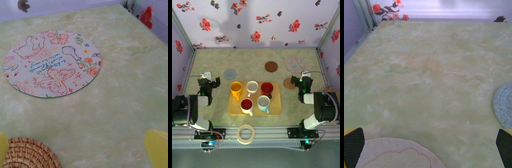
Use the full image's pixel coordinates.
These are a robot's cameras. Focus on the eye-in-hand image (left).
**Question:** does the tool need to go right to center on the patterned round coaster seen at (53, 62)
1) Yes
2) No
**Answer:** 2)

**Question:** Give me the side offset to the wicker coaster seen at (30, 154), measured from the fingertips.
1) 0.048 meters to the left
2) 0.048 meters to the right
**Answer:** 1)

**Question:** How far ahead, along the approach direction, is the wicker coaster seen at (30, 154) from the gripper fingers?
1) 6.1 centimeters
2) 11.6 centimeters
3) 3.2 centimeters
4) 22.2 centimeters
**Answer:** 3)

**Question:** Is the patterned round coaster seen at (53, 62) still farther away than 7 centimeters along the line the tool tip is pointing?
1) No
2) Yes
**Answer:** 2)

